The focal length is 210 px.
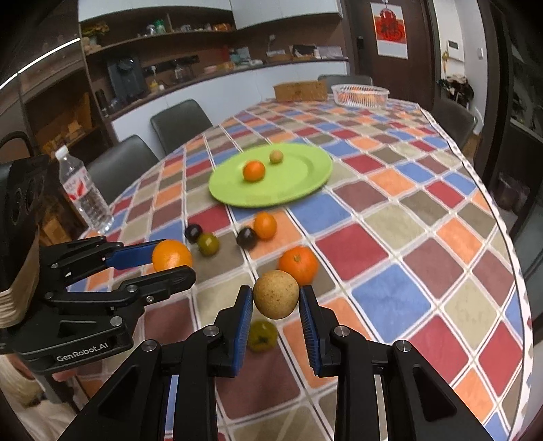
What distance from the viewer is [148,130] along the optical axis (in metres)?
0.96

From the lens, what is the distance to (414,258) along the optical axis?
198mm

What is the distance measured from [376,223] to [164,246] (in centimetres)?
24.0

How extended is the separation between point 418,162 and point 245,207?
358 millimetres

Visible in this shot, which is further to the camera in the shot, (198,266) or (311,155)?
(311,155)

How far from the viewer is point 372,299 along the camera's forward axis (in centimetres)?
17.7

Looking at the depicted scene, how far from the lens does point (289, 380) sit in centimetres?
13.6

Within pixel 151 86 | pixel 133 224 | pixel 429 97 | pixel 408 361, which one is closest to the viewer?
pixel 408 361

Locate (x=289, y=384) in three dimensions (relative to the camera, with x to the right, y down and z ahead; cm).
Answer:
(1.4, 13.3, 13.4)

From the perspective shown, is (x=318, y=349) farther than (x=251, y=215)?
No

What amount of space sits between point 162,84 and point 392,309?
1.93 m

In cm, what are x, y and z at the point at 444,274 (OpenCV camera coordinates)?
(19.5, 5.7, 17.2)

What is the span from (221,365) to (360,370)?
49 millimetres

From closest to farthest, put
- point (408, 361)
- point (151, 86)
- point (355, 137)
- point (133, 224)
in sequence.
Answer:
1. point (408, 361)
2. point (133, 224)
3. point (355, 137)
4. point (151, 86)

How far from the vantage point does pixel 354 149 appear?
16.32 inches

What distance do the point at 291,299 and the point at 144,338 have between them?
19.0 cm

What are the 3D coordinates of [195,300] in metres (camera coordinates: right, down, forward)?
(-0.085, 0.087, 0.211)

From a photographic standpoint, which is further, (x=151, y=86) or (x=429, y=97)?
(x=429, y=97)

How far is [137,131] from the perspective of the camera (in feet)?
2.98

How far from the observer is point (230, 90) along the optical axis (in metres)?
1.49

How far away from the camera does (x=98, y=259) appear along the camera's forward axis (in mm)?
126

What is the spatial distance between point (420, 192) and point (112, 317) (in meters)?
0.39

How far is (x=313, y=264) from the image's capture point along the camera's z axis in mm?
192
